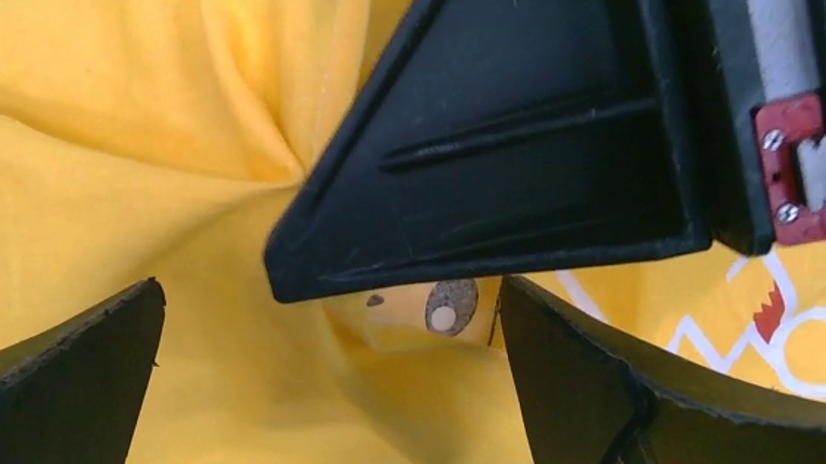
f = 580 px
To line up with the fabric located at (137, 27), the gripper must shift left.
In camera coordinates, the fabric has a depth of 219 mm.
